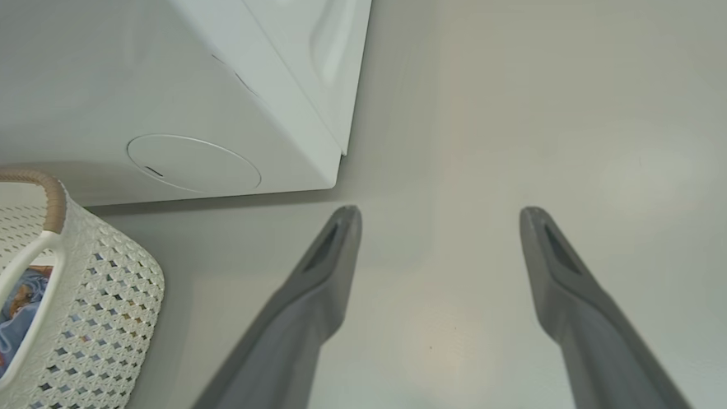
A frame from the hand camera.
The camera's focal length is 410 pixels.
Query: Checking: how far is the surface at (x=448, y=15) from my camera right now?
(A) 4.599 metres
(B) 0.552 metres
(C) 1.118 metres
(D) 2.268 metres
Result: B
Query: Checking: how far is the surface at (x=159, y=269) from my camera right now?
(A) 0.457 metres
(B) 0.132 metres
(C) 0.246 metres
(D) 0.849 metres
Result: A
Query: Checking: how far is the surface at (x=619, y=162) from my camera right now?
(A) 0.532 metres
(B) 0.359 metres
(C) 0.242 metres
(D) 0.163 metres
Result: B
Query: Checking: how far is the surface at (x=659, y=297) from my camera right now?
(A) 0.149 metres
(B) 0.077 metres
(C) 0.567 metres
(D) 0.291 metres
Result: D
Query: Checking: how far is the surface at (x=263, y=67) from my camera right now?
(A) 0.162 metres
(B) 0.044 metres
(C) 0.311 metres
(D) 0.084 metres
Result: C
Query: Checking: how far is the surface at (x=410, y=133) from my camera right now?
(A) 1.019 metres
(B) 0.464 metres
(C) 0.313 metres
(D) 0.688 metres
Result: B
